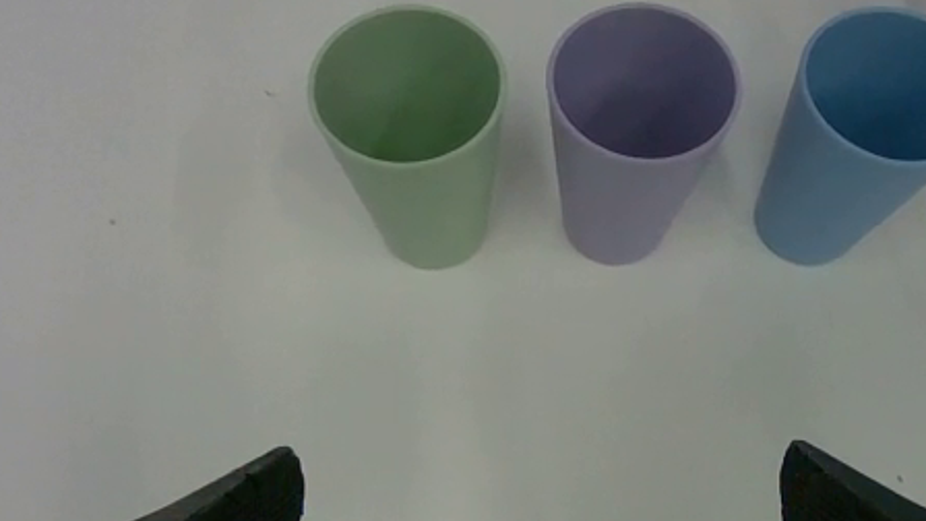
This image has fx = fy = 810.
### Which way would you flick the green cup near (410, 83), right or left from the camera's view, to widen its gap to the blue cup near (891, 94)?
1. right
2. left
2

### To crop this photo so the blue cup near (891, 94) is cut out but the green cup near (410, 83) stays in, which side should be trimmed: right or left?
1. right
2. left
1

